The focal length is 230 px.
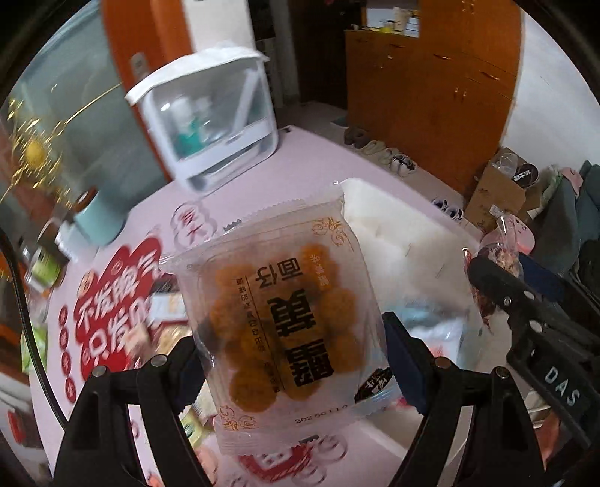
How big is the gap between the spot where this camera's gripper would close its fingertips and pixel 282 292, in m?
0.044

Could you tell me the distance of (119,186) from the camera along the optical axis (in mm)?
478

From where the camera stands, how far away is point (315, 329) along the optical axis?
88 mm

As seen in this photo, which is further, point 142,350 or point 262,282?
point 142,350

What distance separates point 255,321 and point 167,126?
0.413 metres

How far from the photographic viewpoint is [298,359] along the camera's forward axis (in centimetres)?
8.5

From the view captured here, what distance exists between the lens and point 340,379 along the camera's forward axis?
0.085m

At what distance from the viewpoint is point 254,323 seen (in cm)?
8.8

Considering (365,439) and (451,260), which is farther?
(451,260)

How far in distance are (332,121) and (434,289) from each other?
7.667 feet

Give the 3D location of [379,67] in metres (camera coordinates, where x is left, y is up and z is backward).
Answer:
(-0.613, 1.402, -1.233)

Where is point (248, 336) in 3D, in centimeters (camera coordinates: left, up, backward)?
(2.0, -3.3, -8.7)

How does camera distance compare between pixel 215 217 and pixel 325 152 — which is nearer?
pixel 215 217

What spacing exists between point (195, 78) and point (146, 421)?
1.546 ft

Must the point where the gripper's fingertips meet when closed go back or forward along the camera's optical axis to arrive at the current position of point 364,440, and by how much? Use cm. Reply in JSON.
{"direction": "forward", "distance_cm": 6.6}

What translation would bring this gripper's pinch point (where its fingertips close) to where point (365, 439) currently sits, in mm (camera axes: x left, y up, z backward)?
(-78, -182, -67)

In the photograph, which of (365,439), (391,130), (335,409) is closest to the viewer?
(335,409)

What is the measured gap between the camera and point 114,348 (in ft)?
0.928

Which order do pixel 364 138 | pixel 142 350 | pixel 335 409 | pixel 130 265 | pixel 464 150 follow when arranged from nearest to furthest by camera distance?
pixel 335 409
pixel 142 350
pixel 130 265
pixel 464 150
pixel 364 138

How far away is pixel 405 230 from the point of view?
305 mm

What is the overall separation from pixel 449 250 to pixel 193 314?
298 millimetres

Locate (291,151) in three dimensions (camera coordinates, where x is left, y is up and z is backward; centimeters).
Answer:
(1.8, 25.6, -53.6)

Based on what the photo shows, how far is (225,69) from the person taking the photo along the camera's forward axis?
0.319 meters

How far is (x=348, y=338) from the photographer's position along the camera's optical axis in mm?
89

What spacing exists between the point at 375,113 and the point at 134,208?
1849 millimetres

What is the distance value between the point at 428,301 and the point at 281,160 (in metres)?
0.431

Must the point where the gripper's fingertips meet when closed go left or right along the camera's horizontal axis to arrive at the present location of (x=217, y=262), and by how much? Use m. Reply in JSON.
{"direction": "left", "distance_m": 0.035}
